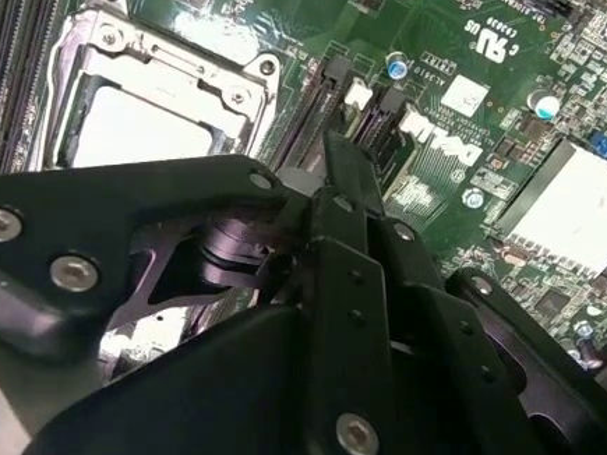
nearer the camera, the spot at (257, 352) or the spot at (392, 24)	the spot at (257, 352)
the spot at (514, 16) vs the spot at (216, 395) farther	the spot at (514, 16)
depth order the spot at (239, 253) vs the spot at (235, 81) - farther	the spot at (235, 81)
